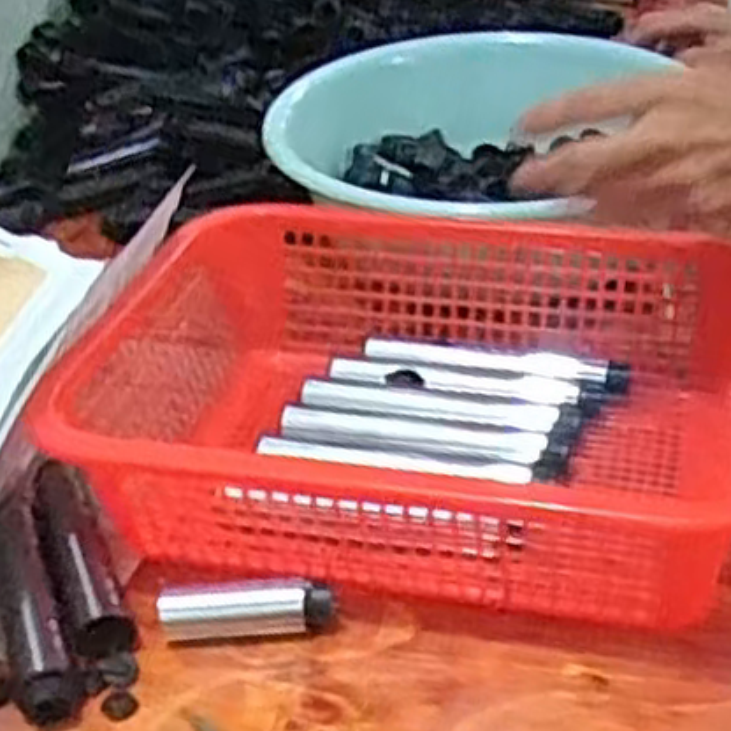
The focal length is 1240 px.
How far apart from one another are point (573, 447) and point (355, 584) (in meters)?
0.135

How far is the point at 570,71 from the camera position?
0.912 metres

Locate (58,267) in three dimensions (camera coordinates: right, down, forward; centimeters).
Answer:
(-17.8, -5.7, 73.6)

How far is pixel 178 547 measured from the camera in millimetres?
582

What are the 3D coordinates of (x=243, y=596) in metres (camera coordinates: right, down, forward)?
(-0.053, 0.102, 0.547)

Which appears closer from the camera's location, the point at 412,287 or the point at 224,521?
the point at 224,521

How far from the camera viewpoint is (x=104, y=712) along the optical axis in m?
0.519

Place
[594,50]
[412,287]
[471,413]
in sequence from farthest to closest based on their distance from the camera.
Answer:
[594,50]
[412,287]
[471,413]

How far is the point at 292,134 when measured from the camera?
2.903 feet

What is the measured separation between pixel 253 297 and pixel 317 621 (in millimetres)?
245

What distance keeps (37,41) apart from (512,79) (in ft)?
1.327

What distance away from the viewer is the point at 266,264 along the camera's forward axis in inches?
28.65

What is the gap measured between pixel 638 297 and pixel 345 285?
16.9cm

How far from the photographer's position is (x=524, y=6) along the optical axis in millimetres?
1222

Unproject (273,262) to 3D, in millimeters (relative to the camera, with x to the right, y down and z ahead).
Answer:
(-53, -60, 727)

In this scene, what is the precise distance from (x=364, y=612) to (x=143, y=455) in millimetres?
128

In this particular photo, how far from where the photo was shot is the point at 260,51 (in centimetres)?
102.3

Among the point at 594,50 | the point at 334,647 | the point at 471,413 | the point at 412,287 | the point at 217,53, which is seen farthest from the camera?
the point at 217,53

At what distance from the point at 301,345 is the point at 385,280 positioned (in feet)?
0.215

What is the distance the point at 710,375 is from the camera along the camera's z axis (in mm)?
639

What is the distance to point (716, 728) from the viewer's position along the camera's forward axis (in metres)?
0.490

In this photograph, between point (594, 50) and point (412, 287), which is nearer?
point (412, 287)

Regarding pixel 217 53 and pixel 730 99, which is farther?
pixel 217 53
